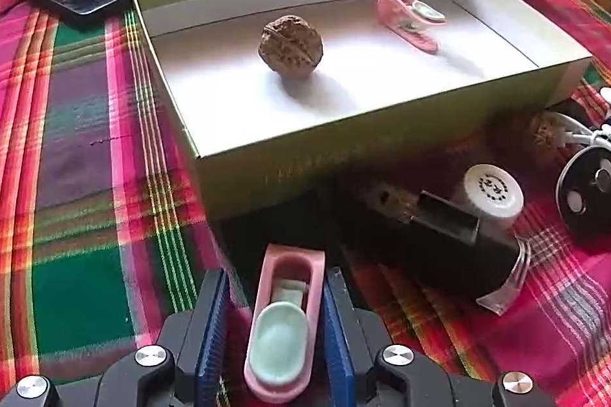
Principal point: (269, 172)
Query: Give the position of the pink clip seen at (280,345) in the camera frame (x right, y down, z forward), in centimetres.
Result: (0.2, 4.3, 9.7)
Query: Give me the signed offset of the black disc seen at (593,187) from the camera along each of the axes x right, y down, z forward, in centimetres.
Result: (14.2, 0.4, 13.4)
Query: Give the 3D coordinates of the walnut relative to the camera origin, in centimetres, with the axis convention x right, y down, z forward.
Result: (0.9, -6.2, 18.3)
